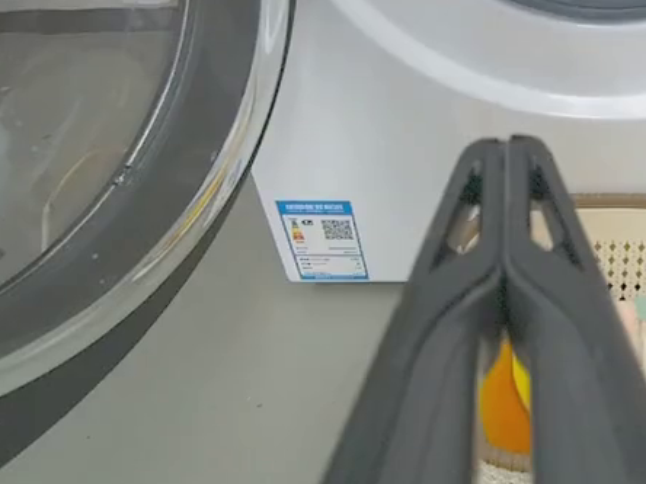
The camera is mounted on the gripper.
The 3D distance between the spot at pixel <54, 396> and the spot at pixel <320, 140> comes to 276 mm.
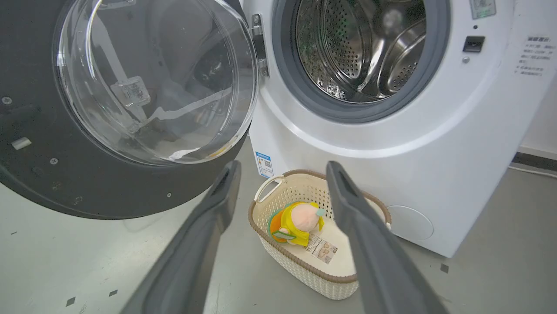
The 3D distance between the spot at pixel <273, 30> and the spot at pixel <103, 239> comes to 854 mm.
